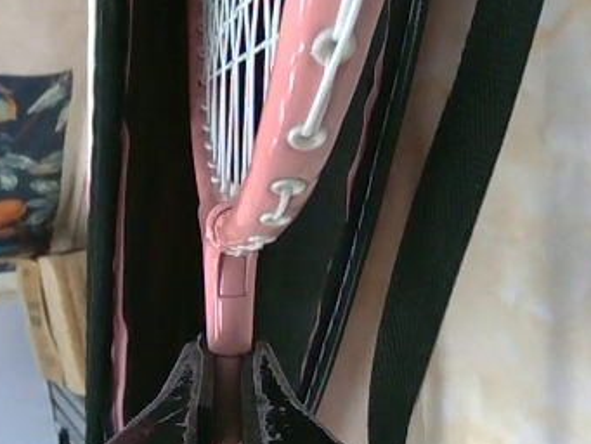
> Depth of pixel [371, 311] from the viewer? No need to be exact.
232 millimetres
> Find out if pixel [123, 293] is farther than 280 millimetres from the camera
no
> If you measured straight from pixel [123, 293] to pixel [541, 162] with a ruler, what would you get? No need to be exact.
112 millimetres
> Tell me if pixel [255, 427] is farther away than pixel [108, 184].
no
